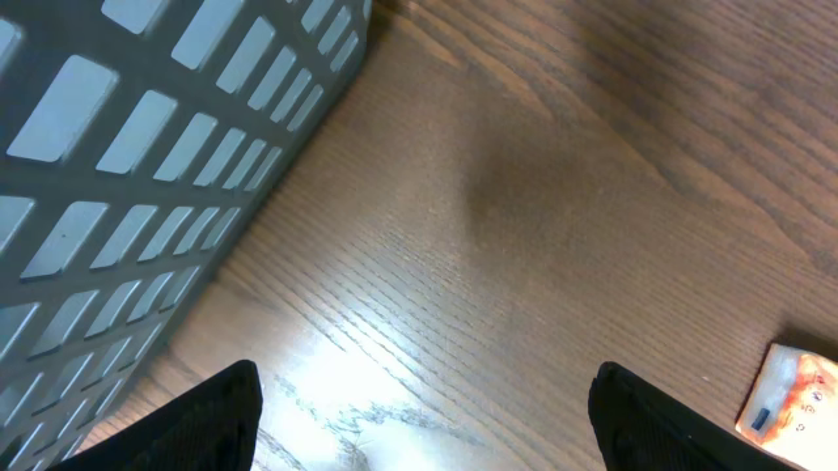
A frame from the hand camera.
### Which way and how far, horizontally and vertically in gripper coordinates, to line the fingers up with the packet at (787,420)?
Move 7.5 inches to the right and 4.3 inches down.

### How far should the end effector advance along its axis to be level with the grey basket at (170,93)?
Close to 2.1 inches.

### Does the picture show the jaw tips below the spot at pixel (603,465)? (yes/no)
No.

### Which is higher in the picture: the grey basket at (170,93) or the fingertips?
In the picture, the grey basket at (170,93) appears higher than the fingertips.

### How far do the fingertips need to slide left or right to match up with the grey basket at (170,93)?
2.8 inches to the left, roughly.

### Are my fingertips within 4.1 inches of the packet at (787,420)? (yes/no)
No

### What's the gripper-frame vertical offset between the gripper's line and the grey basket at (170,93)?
Around 2.2 inches up, I think.

